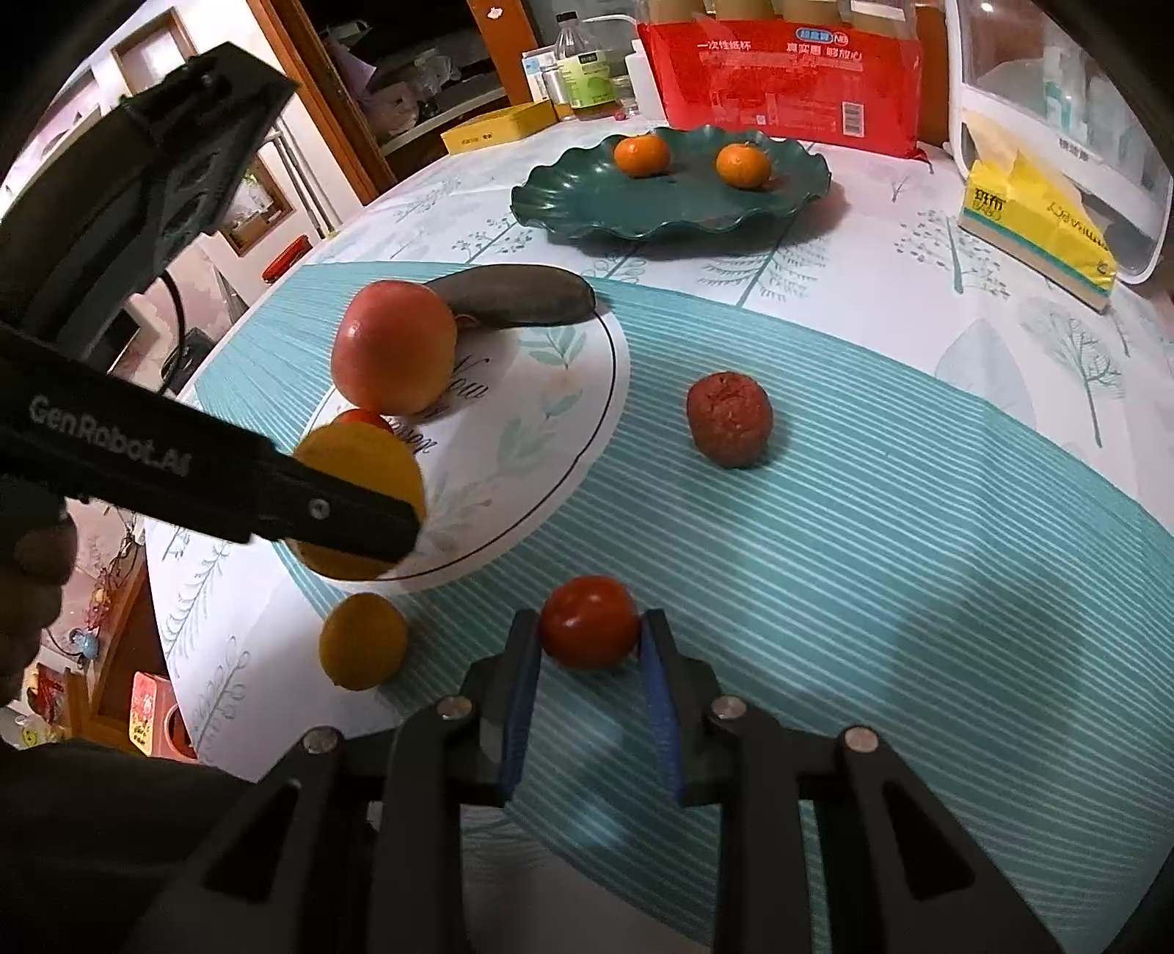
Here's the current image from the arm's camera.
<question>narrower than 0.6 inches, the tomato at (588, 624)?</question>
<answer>No.</answer>
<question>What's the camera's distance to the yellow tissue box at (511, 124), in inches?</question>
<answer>19.3 inches.</answer>
